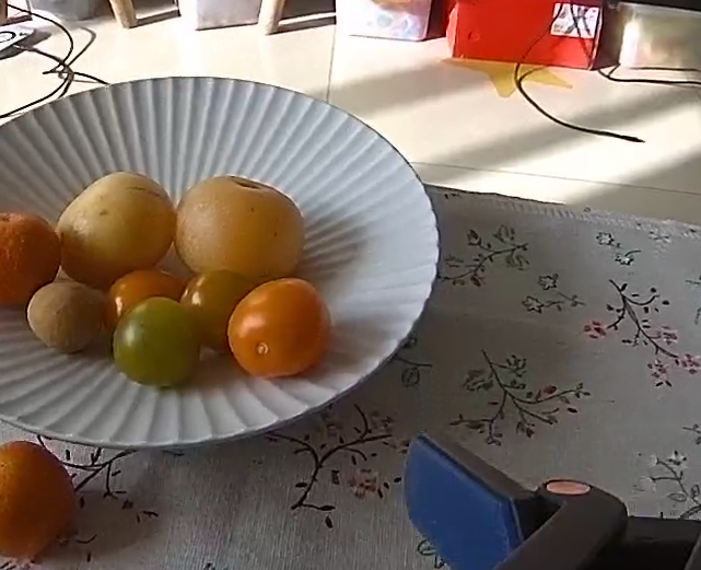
How far does the camera sit from the spot at (505, 328) in metres? Use a full sentence.
=> The photo places the spot at (505, 328) at a depth of 0.328 metres.
How much farther into the scene does the spot at (299, 150) lie than the spot at (45, 276) in metres? Use a full sentence.
=> Seen from the camera, the spot at (299, 150) lies further off than the spot at (45, 276) by about 0.077 metres.
Identify the one closer to the camera: the spot at (276, 563) or the spot at (692, 188). Use a full sentence.
=> Weighing the spot at (276, 563) against the spot at (692, 188) for camera distance, the nearer is the spot at (276, 563).
Which one is farther, camera-wise: the spot at (467, 321) or the spot at (587, 70)? Use a full sentence.
=> Checking the spot at (467, 321) against the spot at (587, 70), the farther from the camera turns out to be the spot at (587, 70).
How far is the spot at (299, 150) from the spot at (505, 328) in metres? Use a full sentence.
=> The spot at (299, 150) and the spot at (505, 328) sit about 0.118 metres from each other.
